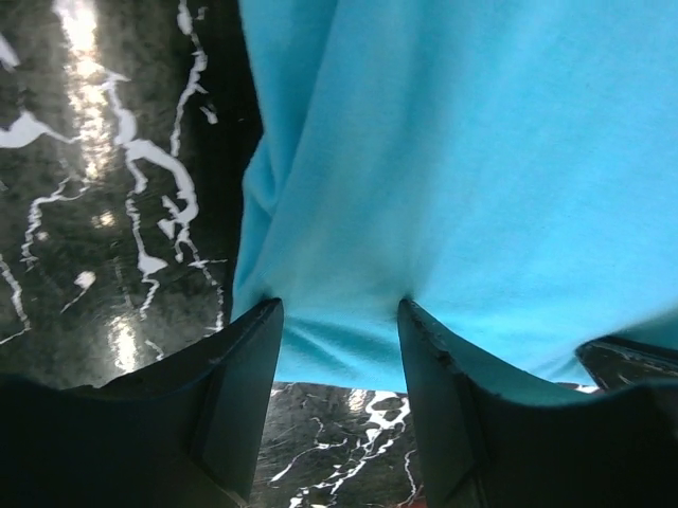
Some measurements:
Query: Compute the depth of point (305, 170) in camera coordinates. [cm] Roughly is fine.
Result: 12
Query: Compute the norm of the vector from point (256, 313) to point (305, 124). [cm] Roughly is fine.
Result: 6
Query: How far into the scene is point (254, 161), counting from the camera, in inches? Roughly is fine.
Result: 5
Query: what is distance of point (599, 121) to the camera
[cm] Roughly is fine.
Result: 12
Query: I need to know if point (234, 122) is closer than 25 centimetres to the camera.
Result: yes
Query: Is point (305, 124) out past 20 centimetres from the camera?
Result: no
